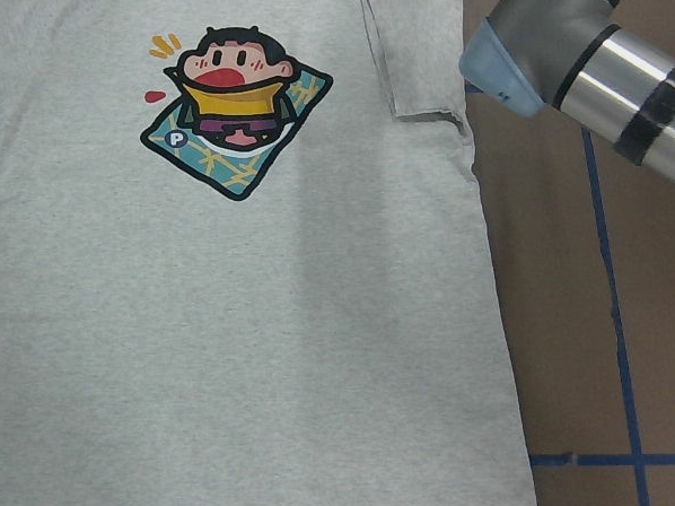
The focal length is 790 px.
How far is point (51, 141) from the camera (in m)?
0.867
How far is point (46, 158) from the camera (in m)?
0.862
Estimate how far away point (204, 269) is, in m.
0.821
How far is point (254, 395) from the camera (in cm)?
77.6
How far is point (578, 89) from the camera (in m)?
0.579
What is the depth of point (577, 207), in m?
0.853
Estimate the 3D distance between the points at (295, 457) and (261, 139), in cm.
33.1
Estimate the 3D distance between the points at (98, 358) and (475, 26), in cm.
57.0
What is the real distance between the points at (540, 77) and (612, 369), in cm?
36.1
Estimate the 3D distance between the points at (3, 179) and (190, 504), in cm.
38.8
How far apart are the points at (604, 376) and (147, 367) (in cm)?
45.7
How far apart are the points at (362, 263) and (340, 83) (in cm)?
21.3
